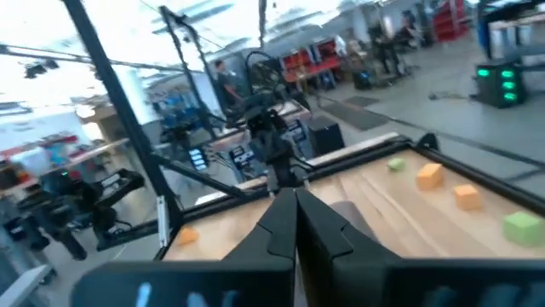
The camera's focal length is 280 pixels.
the light green block at pixel x=523, y=225 side relative to gripper (left/right):
right
TCP to the light green block at pixel x=523, y=225 along tool axis:
21.5 cm
